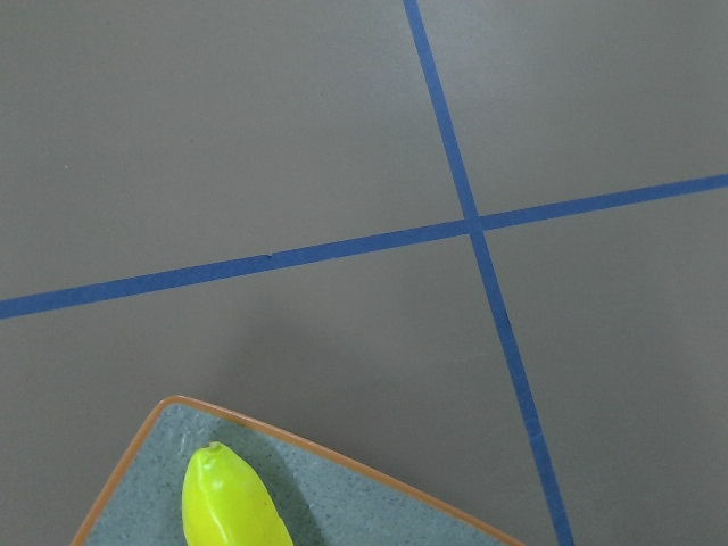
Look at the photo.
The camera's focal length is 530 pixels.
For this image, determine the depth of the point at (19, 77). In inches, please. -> 12.3
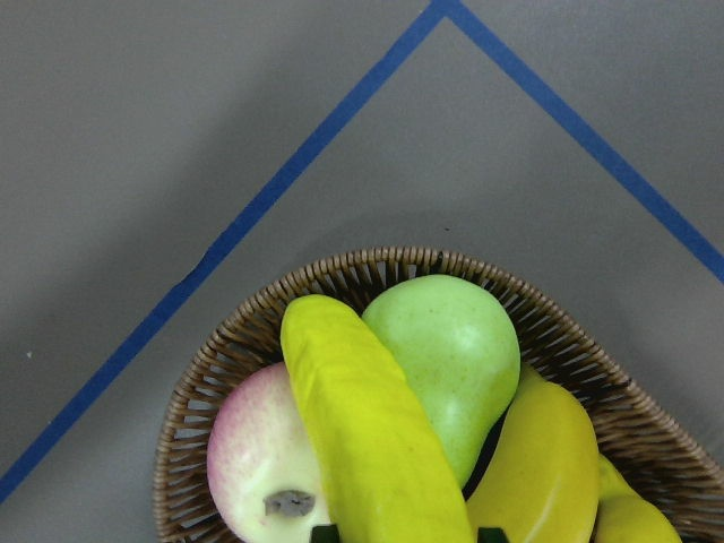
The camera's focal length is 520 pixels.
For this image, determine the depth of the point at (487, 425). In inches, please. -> 8.5
